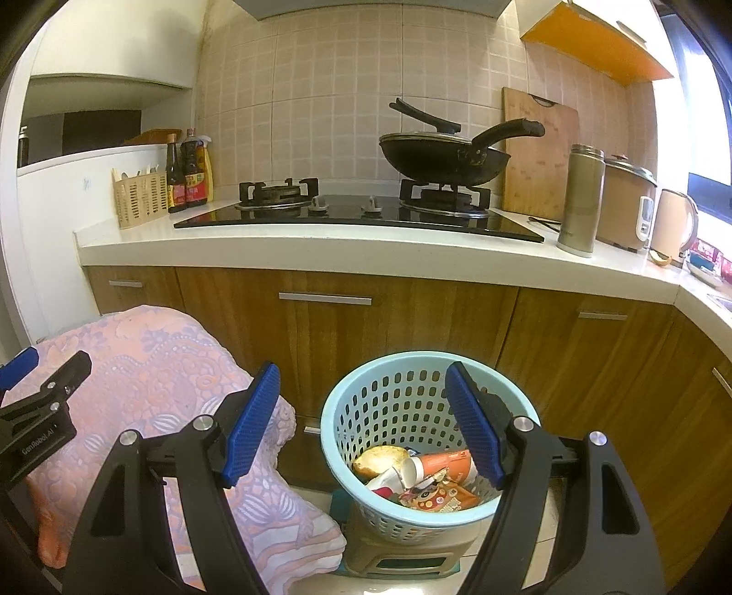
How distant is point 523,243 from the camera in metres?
0.396

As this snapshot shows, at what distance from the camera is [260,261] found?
39.8 centimetres

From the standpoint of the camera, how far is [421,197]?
0.639 m

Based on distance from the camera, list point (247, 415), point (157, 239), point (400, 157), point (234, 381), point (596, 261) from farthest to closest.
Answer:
point (400, 157) → point (157, 239) → point (596, 261) → point (234, 381) → point (247, 415)

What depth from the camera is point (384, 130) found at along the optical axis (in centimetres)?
80.0

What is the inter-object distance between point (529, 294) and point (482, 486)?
30.2 cm

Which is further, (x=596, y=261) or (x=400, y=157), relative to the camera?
(x=400, y=157)

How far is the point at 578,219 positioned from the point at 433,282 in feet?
0.914

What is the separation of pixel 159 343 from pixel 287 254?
22.6 centimetres

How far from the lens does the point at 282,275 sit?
1.366 ft

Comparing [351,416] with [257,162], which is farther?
[257,162]

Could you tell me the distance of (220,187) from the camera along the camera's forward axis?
3.052ft

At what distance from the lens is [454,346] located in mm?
443

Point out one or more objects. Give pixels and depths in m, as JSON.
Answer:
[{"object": "white counter", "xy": [366, 251], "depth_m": 0.373}, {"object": "black pan", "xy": [444, 156], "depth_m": 0.482}, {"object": "cloth", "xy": [151, 376], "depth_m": 0.253}, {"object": "light blue perforated basket", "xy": [401, 394], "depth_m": 0.430}, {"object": "orange paper cup", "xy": [442, 466], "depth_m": 0.349}, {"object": "thermos", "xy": [580, 201], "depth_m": 0.338}]

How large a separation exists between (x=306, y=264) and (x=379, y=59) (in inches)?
31.80

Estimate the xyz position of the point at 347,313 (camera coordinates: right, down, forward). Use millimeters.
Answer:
(-27, 25, 436)

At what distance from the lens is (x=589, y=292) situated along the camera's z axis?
1.150ft

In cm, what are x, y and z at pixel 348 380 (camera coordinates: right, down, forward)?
(-2.2, 11.0, 36.2)
